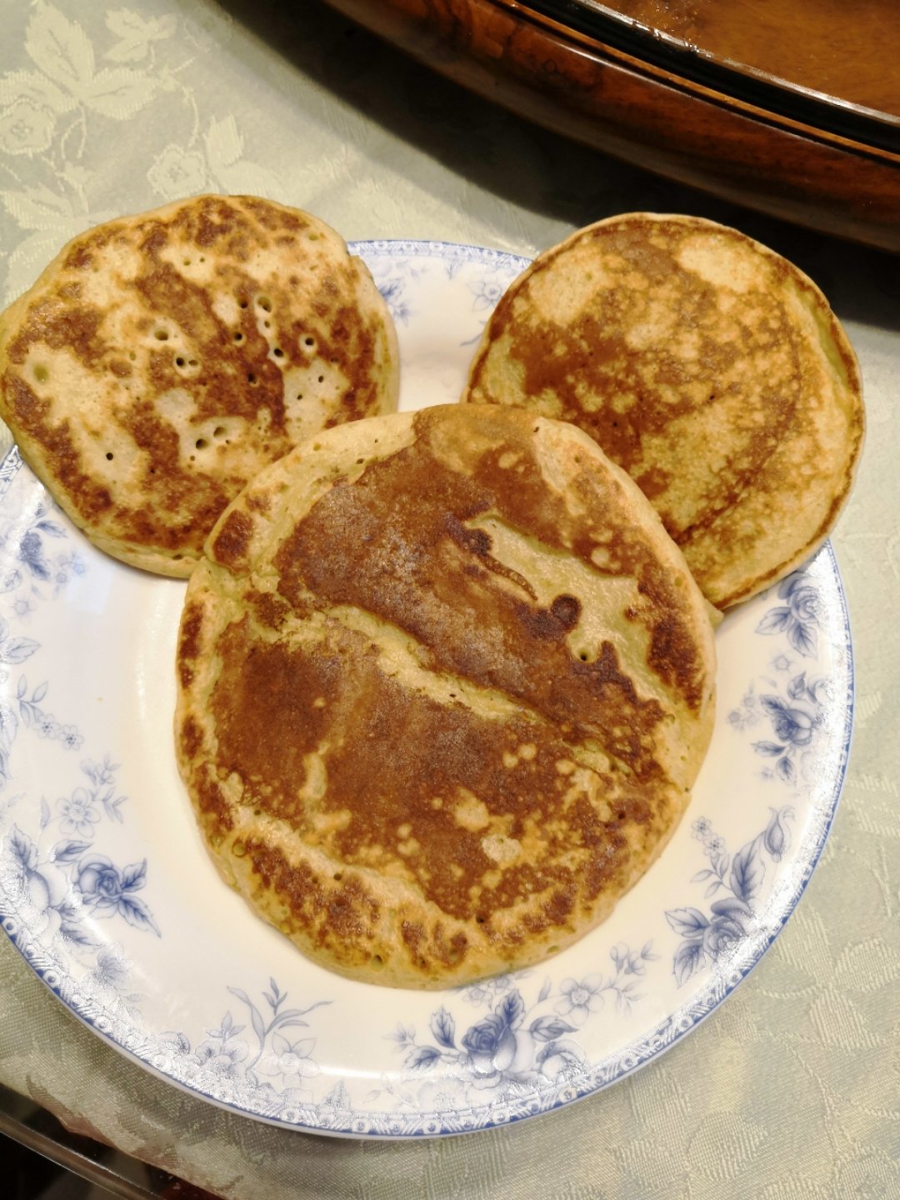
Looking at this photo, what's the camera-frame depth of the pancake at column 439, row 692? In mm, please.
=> 362 millimeters
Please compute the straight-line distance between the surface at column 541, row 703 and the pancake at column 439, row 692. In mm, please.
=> 30 millimeters
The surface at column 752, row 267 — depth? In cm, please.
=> 36.4 centimeters
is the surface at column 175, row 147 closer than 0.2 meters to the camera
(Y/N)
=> N
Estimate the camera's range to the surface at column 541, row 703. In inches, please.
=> 14.1 inches
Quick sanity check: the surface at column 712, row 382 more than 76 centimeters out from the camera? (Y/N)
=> N
